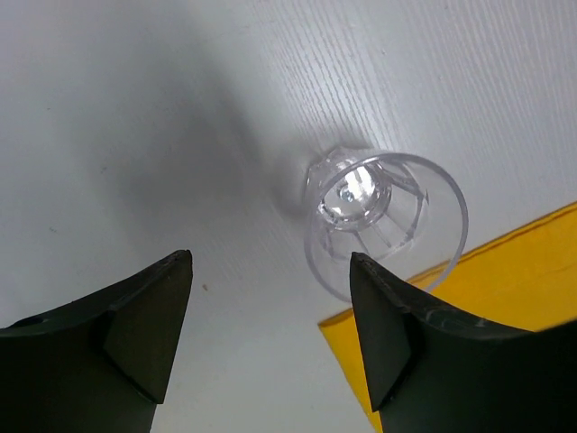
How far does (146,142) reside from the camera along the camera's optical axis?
24.2 cm

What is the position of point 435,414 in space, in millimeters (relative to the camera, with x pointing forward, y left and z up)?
(70, -31, -39)

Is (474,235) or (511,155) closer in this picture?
(511,155)

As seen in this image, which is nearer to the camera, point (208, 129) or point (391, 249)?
point (208, 129)

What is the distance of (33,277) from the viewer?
273 mm

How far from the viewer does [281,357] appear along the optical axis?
0.306 m

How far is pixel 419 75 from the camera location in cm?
23.3

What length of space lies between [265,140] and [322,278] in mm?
116

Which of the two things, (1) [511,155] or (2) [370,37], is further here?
(1) [511,155]

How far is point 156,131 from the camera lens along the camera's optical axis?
24.0 centimetres

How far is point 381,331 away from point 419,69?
19.7cm

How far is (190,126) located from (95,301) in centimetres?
17.3

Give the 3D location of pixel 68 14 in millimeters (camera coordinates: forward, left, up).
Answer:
(215, 131, 126)

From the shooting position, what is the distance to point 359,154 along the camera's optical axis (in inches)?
9.82

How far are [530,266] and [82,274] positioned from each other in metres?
0.357

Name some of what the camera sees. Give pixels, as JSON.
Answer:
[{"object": "clear glass", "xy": [388, 221]}]

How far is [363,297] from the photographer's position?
0.120 m

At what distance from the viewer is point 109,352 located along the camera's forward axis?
79 millimetres
